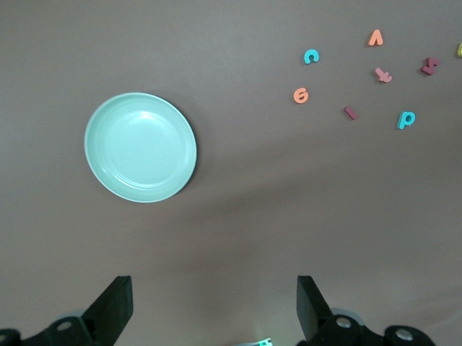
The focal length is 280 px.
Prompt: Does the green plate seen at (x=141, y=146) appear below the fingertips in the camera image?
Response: No.

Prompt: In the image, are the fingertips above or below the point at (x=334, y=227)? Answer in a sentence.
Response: In the image, the fingertips are below the point at (x=334, y=227).

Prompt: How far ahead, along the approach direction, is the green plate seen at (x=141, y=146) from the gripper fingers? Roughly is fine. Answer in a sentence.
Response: The forward offset of the green plate seen at (x=141, y=146) from the gripper's fingertips along the approach axis is 36 centimeters.

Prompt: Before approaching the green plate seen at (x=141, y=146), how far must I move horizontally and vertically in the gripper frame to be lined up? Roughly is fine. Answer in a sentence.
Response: Aligning the claw with the green plate seen at (x=141, y=146) in the end effector's frame takes 16 centimeters left and 9 centimeters up.

